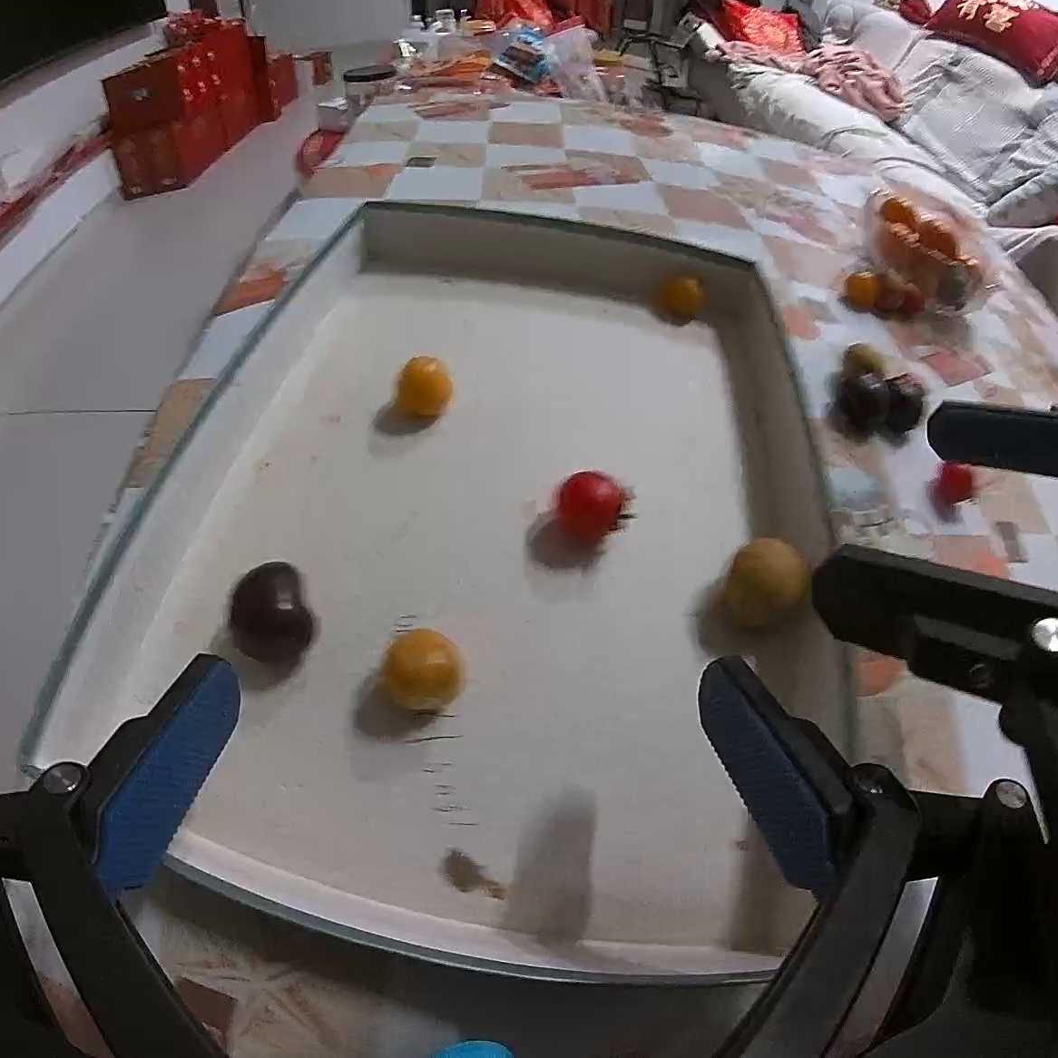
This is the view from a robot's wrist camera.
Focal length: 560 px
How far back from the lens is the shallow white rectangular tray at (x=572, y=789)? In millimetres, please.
133 millimetres.

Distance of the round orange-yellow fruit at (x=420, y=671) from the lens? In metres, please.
0.134 metres.

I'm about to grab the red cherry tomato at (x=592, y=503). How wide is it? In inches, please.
0.9 inches.

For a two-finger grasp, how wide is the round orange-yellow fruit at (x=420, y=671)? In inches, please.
0.8 inches.

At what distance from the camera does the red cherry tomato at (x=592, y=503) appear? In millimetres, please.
165 millimetres.

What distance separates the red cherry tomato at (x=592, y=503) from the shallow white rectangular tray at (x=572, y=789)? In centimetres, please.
8.3 centimetres.

